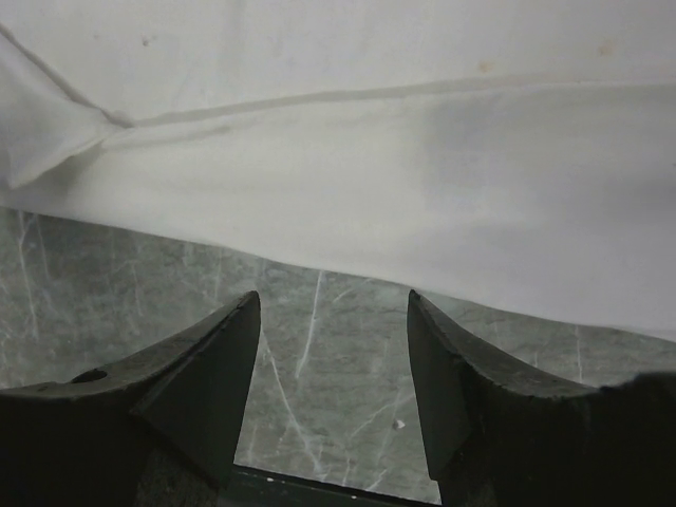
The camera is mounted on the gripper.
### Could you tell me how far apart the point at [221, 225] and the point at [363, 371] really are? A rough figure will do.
14 cm.

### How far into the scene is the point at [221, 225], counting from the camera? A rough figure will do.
29 cm.

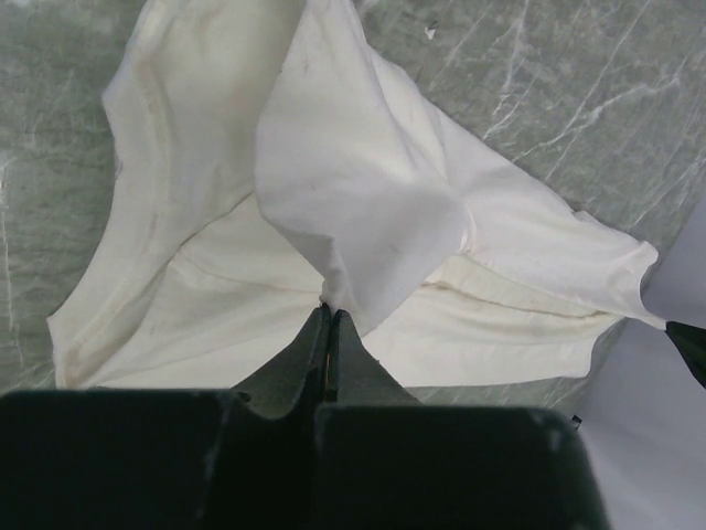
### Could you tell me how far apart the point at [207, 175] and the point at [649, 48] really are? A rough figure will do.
46 cm.

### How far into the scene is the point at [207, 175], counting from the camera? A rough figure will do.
26 cm.

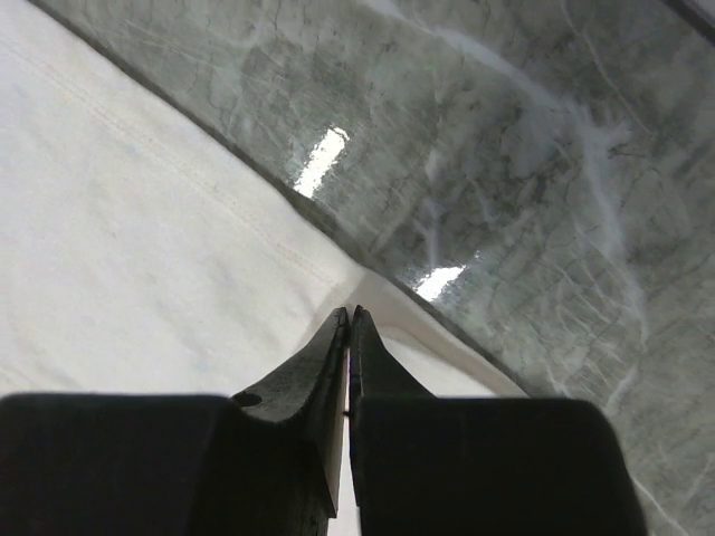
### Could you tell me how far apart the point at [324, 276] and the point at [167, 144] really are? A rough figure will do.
7 cm.

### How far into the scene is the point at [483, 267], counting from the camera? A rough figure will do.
15 cm.

